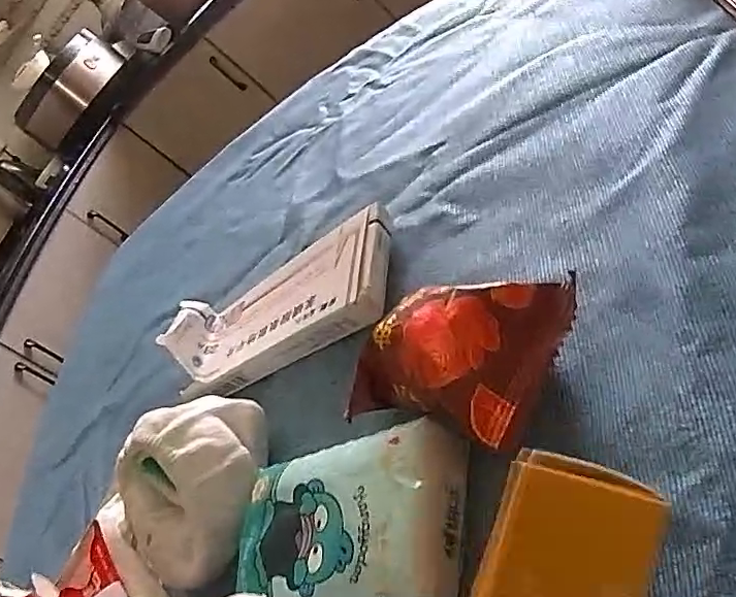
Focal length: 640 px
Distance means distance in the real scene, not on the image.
spatial distance the spot at (434, 201) to the spot at (123, 2) ... 190.6 cm
distance camera to the spot at (123, 2) ... 172.3 cm
distance between the spot at (537, 305) and the spot at (293, 327) ... 11.3 cm
real distance the spot at (187, 166) to the spot at (720, 252) ... 174.8 cm
camera depth of the spot at (720, 252) ... 15.2 cm
the spot at (187, 166) depth value ... 174.5 cm
